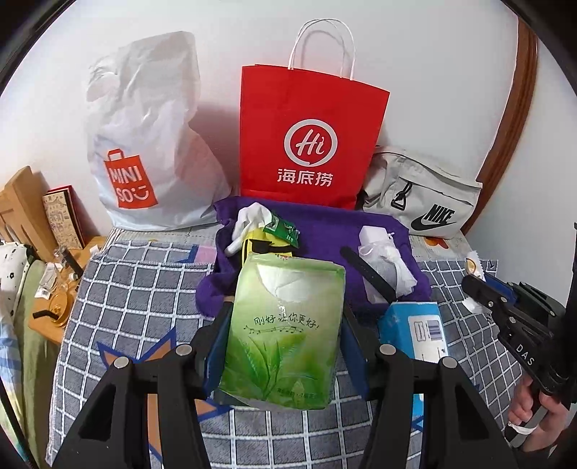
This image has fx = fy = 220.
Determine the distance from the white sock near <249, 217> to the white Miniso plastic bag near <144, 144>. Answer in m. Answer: 0.194 m
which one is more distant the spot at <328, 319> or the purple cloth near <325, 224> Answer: the purple cloth near <325, 224>
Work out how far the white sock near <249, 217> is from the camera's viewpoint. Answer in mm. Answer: 343 mm
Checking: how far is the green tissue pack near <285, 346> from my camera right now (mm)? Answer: 92 mm
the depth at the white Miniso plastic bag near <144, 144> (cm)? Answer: 21.7 cm
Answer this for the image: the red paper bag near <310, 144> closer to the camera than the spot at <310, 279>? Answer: no
